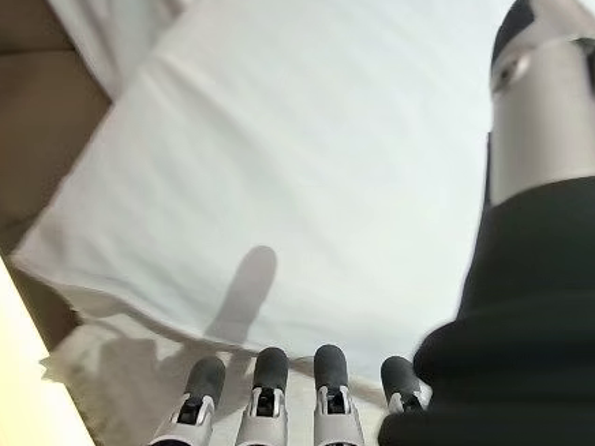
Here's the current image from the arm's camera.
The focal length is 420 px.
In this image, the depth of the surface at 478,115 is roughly 237 mm.
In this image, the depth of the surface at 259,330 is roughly 206 mm.
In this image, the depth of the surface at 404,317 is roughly 190 mm.
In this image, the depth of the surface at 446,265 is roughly 196 mm.
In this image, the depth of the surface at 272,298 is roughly 203 mm.
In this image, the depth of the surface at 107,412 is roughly 285 mm.
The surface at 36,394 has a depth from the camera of 454 mm.
